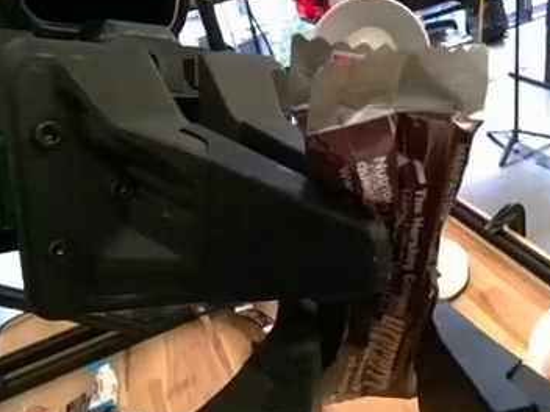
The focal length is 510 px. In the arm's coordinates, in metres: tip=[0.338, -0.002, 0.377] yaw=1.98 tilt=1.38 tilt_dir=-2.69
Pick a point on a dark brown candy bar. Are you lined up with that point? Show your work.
Dark brown candy bar: at (411, 223)
Going straight down, the gripper lands at: (381, 322)
Offset right in the picture ≈ 0.009 m
Offset up in the picture ≈ -0.009 m (measured in the arm's xy plane; from this camera angle, the point appears above the landing spot)
Picture right, in the arm's axes = (cos(yaw), sin(yaw)) = (cos(1.98), sin(1.98)) = (-0.398, 0.917)
Picture up, in the arm's axes = (-sin(yaw), cos(yaw)) = (-0.917, -0.398)
Move = offset right · picture right + offset up · picture up = 0.009 · (-0.398, 0.917) + (-0.009) · (-0.917, -0.398) = (0.005, 0.012) m
Target = tip + move = (0.338, -0.002) + (0.005, 0.012) = (0.343, 0.010) m
Distance to move = √(0.005² + 0.012²) = 0.013 m
Lined up (within 0.02 m)? 0.013 < 0.02, so yes
